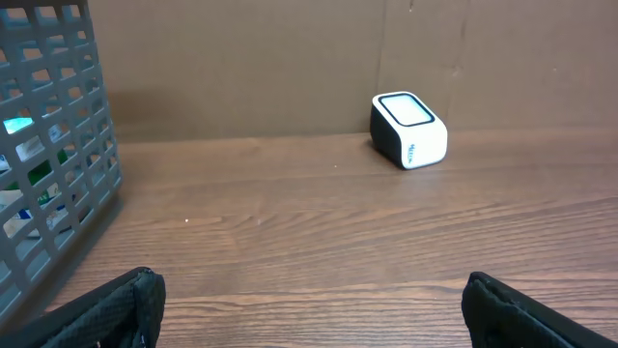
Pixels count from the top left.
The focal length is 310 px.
Operator: Pick the farther one: the scanner near 408,130 or pixel 530,218.
Robot: When the scanner near 408,130 and pixel 530,218 are compared by camera distance, the farther is the scanner near 408,130.
Operator: How far apart, point to point, are the scanner near 408,130 and pixel 445,260?
Robot: The vector from the scanner near 408,130 to pixel 445,260 has a length of 0.218 meters.
Operator: Straight-line distance, pixel 95,161 to pixel 553,38?
Robot: The vector from pixel 95,161 to pixel 553,38 has a length of 0.749 meters.
Operator: Guess how far pixel 67,322 is from the lens.
Robot: The estimated depth of pixel 67,322 from the camera is 0.062 meters.
Operator: What distance is pixel 445,260 from the camera at?
Robot: In this image, the depth of pixel 445,260 is roughly 0.329 meters.
